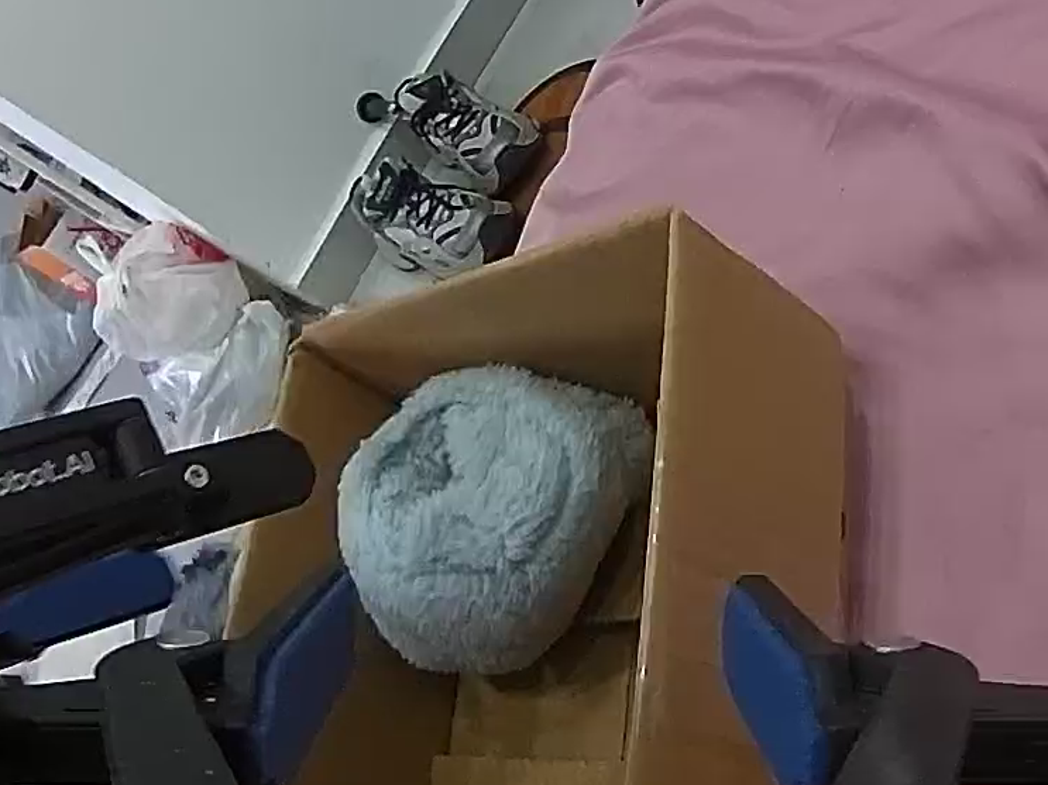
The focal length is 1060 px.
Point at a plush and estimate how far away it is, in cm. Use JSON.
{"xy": [487, 502], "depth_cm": 28.2}
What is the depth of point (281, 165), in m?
1.343
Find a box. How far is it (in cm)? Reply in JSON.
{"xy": [659, 775], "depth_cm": 18.9}
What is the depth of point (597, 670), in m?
0.317
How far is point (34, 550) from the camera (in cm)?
15.5
